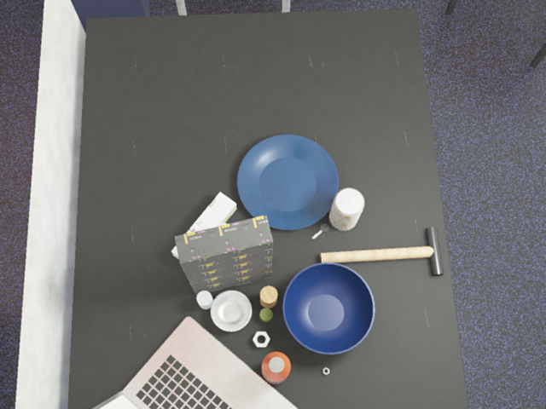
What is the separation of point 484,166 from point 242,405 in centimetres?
140.6

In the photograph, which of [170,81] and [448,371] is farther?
[170,81]

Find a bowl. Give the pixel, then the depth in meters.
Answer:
[328,308], 1.503 meters

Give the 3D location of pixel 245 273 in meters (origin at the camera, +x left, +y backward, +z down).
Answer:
(0.059, -1.421, 0.145)

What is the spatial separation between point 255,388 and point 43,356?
44.3 centimetres

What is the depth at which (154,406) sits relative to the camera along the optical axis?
1425 mm

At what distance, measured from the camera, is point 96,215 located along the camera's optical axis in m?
1.568

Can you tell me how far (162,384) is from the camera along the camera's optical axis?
1438 mm

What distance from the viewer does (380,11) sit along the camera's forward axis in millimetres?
1751

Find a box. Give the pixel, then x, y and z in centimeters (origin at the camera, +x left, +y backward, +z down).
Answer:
[226, 255], at (8.6, -124.0, 9.4)

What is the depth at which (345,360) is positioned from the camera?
4.831ft

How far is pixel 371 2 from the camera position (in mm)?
2626

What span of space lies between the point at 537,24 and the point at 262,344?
72.76 inches

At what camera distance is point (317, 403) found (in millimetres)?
1443

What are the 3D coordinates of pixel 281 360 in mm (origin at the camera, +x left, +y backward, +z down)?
(-18, -1333, 309)

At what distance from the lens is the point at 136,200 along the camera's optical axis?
1580 millimetres

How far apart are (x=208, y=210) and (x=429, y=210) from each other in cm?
51.8

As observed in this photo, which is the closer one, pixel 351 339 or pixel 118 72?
pixel 351 339

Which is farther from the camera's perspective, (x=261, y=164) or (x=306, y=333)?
(x=261, y=164)
